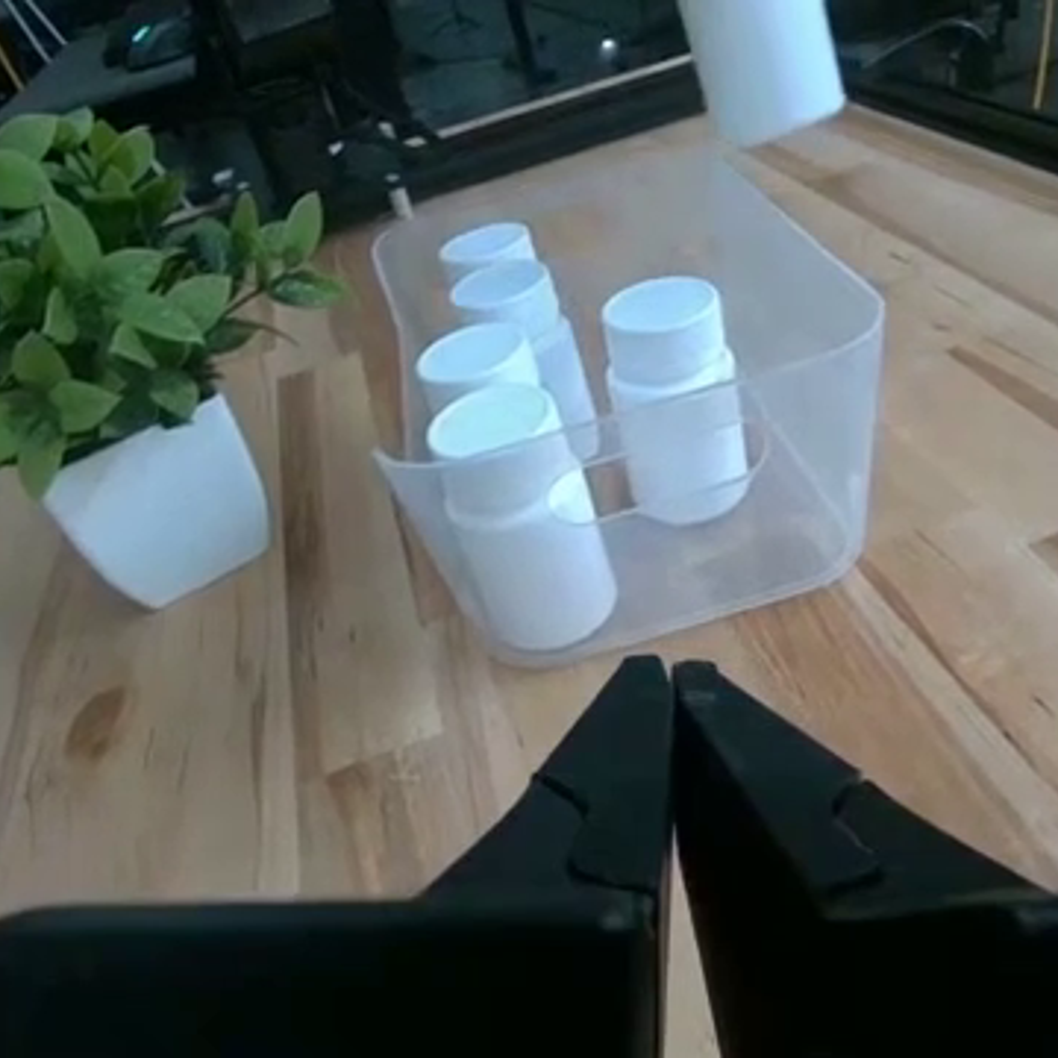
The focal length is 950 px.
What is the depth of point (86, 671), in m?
0.333
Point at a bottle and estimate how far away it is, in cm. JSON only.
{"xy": [662, 318], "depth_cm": 28.1}
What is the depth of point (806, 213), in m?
0.517
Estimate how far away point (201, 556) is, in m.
0.349
